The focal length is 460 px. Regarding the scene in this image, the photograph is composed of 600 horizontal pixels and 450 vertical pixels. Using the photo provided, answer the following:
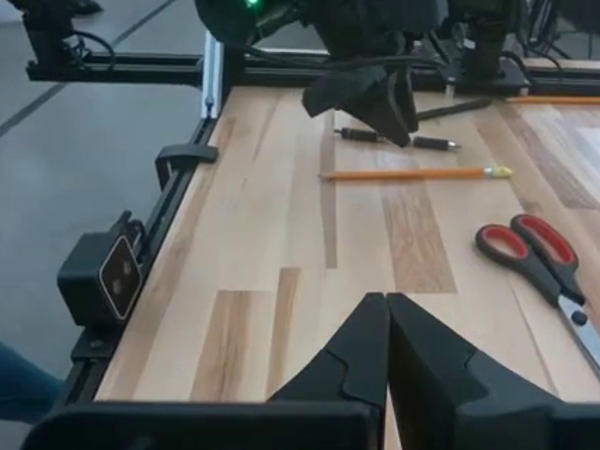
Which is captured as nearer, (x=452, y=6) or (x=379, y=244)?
(x=379, y=244)

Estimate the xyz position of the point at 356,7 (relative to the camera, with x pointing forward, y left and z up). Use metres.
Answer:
(0.360, -0.046, 0.173)

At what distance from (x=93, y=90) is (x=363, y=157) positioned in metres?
3.015

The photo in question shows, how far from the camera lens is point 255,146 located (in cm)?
51.6

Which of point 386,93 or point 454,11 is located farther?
point 454,11

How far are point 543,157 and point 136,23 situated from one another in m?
4.010

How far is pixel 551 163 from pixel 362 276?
291mm

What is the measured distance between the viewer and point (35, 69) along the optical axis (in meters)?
0.672

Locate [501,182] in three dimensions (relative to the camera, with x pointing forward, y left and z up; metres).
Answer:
(0.453, -0.208, 0.043)

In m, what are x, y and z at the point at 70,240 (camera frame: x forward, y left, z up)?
(1.780, 0.856, -0.059)

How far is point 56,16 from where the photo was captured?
64.1 cm

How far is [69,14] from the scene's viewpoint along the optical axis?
659mm

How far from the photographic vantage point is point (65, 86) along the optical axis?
3096mm

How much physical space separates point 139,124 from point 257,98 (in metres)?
2.204

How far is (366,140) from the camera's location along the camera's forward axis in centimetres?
52.8

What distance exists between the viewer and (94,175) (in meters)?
2.163

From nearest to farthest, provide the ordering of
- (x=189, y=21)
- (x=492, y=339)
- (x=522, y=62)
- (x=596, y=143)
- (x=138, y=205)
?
(x=492, y=339) < (x=596, y=143) < (x=522, y=62) < (x=138, y=205) < (x=189, y=21)

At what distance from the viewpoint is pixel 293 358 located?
28.8 centimetres

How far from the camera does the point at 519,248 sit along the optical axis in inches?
14.05

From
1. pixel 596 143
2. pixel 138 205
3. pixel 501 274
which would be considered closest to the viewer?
pixel 501 274

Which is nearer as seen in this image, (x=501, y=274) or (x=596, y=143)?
(x=501, y=274)

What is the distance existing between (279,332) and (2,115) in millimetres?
3029

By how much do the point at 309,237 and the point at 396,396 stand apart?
0.298 metres
